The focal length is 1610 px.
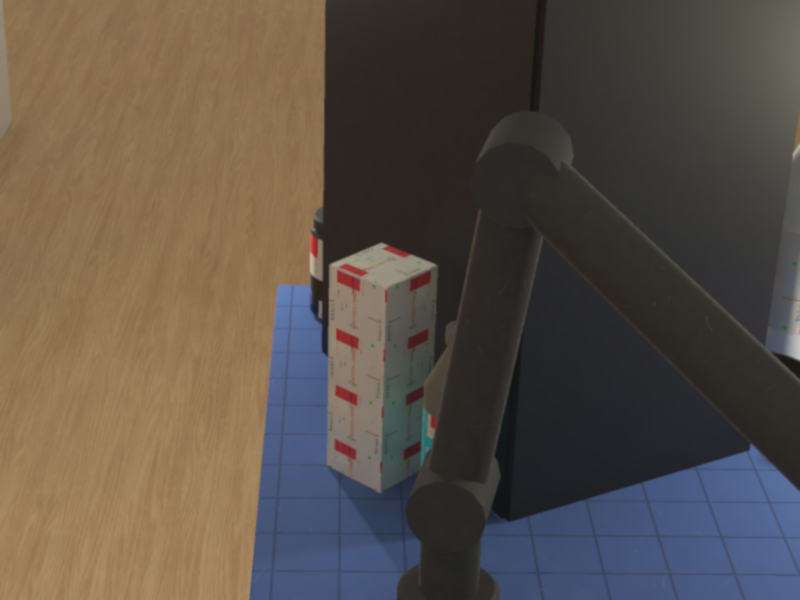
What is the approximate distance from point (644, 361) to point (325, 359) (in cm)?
38.7

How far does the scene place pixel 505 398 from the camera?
1.168 m

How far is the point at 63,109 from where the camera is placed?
4.207 metres

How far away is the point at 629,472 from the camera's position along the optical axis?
1.448 meters

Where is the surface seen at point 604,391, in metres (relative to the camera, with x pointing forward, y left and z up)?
(1.390, -0.177, -0.079)

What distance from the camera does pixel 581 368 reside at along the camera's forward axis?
4.480 feet

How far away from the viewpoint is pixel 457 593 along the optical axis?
1.229 metres

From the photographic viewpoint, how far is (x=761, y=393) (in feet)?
3.076

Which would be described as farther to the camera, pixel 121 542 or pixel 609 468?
pixel 121 542

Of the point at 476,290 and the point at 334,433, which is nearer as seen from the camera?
the point at 476,290

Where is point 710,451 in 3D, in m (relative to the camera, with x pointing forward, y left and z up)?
(1.491, -0.288, -0.140)

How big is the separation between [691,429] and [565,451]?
0.141 metres

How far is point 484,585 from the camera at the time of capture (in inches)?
49.37

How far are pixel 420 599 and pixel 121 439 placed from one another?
156.7 centimetres

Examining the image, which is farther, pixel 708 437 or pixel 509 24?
pixel 708 437

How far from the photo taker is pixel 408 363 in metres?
1.400

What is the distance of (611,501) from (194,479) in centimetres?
130.2
